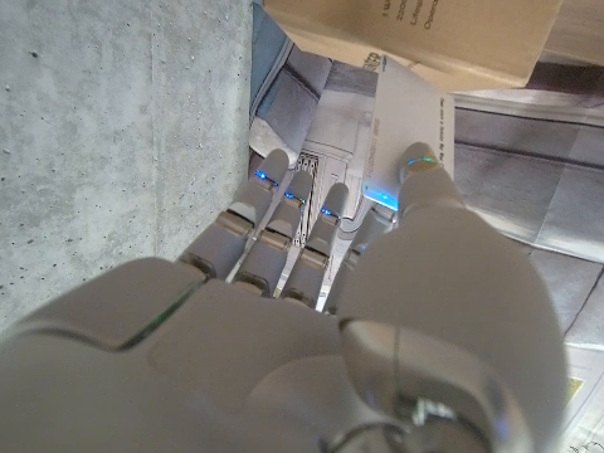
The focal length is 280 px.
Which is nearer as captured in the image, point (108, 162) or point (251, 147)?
point (108, 162)

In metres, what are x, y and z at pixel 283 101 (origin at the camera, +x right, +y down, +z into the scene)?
(-0.027, -0.199, 0.498)

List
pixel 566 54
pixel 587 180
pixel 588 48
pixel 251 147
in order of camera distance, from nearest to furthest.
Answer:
pixel 588 48 < pixel 566 54 < pixel 587 180 < pixel 251 147

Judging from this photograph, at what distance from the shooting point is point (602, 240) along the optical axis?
357 mm

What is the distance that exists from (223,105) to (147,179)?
0.606 feet

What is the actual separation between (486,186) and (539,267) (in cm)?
14.6

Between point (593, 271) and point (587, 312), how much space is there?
2.85 inches

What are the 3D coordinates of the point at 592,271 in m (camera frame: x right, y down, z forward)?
(0.450, 0.064, 0.372)

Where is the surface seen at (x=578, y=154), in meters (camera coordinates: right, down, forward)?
(0.401, -0.098, 0.355)

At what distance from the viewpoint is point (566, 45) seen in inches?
12.00

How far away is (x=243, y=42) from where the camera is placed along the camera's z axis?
521 mm

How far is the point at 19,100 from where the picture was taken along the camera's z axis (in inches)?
11.56

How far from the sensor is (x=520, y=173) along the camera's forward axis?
1.320 ft

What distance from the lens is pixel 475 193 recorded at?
1.473 ft

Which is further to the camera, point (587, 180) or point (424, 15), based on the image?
point (587, 180)

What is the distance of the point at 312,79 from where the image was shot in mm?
475

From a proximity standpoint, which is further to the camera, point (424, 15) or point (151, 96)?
point (151, 96)

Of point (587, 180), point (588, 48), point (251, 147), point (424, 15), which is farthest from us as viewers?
point (251, 147)

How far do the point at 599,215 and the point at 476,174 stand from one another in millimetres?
179

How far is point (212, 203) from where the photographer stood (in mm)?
596

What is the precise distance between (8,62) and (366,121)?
40.8cm

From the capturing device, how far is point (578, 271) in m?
0.378

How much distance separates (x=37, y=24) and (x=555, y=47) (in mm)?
554
